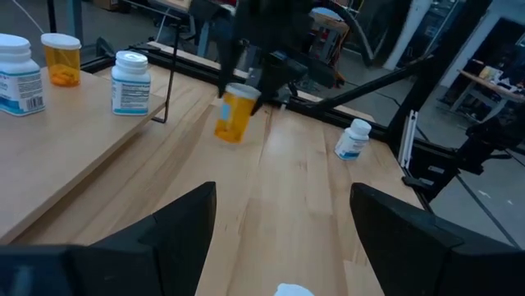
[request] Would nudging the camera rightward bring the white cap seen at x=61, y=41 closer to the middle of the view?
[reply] No
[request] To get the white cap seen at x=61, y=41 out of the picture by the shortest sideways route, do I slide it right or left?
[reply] Left
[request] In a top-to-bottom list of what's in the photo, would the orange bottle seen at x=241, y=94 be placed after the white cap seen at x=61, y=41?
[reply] Yes
